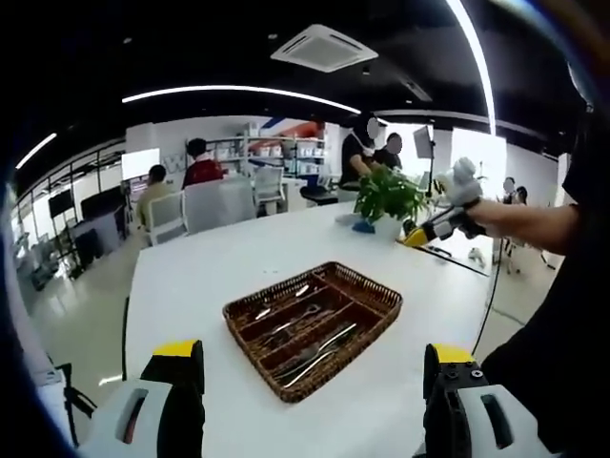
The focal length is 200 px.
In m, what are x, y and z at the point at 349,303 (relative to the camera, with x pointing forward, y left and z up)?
(0.444, -0.077, -0.133)

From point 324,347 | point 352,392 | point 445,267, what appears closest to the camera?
point 352,392

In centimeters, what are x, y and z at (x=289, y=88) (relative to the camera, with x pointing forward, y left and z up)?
(323.5, 55.9, 332.0)

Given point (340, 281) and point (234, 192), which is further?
point (234, 192)

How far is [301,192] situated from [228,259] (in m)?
1.62

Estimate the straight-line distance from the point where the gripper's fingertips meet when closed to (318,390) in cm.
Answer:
25.0

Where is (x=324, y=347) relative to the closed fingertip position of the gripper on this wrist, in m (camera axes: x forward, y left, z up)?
(0.238, -0.020, -0.151)

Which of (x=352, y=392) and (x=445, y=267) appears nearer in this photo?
(x=352, y=392)

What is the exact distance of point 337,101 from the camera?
3.99m

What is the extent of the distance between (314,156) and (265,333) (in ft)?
18.13

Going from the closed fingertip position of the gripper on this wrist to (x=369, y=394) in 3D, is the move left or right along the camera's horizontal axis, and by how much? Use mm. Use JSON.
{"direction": "right", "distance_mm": 94}

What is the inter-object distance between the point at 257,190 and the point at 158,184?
153.8 cm

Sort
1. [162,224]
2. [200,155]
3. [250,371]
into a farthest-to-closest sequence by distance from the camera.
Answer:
1. [200,155]
2. [162,224]
3. [250,371]

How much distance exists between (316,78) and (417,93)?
2.08 m

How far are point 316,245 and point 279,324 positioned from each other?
0.45m

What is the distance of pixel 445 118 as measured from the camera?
3.49m

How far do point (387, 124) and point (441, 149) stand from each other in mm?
1753

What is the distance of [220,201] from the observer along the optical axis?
44.71 inches

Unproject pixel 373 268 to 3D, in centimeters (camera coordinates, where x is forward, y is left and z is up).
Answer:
(65.8, -19.4, -7.6)

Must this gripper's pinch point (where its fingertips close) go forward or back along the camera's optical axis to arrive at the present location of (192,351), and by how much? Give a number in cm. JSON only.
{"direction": "back", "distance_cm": 4.5}

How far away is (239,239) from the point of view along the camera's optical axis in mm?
864

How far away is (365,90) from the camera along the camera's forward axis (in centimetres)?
333.7

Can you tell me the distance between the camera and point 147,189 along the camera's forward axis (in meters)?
1.46

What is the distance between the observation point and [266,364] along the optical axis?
0.997 ft

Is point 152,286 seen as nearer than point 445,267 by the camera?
Yes

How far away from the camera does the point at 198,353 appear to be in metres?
0.08

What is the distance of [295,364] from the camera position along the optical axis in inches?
12.68
